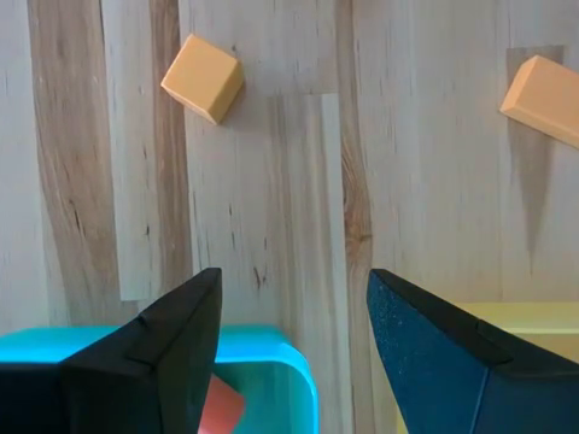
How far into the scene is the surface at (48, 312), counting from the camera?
about 22.3 cm
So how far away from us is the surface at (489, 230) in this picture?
about 22.9 cm
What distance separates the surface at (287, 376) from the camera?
about 22.7 cm
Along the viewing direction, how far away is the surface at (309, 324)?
about 22.8 cm
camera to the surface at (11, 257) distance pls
about 22.1 cm
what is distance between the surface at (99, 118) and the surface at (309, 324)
about 17.1 cm
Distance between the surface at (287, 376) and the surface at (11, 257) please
about 17.9 cm
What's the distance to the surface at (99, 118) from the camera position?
about 22.1 cm
